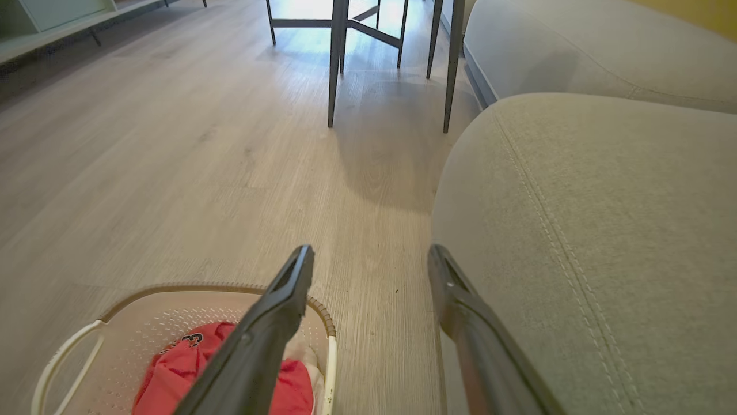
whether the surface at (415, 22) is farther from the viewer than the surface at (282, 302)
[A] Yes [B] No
[A]
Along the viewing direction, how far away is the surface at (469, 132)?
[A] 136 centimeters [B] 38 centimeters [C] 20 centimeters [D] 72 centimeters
[B]
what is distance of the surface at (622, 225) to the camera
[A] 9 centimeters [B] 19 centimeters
[B]
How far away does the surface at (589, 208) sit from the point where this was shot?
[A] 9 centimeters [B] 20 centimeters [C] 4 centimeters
[B]
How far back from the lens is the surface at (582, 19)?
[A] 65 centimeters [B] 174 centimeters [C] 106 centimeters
[A]
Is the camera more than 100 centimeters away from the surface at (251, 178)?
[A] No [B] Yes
[A]
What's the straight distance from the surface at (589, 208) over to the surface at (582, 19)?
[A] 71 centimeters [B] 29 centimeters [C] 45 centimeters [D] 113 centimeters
[A]
